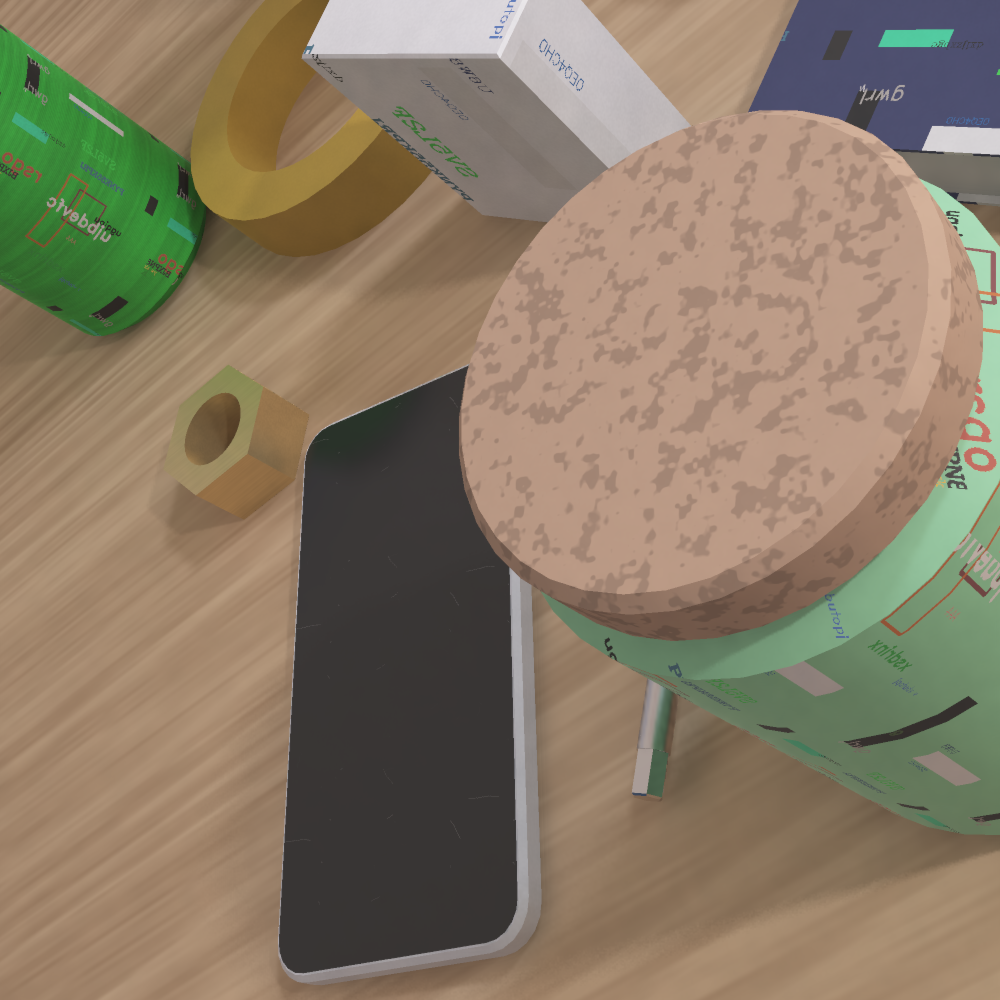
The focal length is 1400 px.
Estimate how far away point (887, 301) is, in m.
0.168
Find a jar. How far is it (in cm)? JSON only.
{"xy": [765, 448], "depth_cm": 17.1}
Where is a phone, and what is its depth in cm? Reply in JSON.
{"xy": [406, 710], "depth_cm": 35.4}
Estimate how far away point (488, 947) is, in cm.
31.3
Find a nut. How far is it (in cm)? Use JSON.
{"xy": [252, 449], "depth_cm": 41.5}
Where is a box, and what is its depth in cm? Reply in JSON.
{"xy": [495, 93], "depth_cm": 33.3}
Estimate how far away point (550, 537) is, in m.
0.186
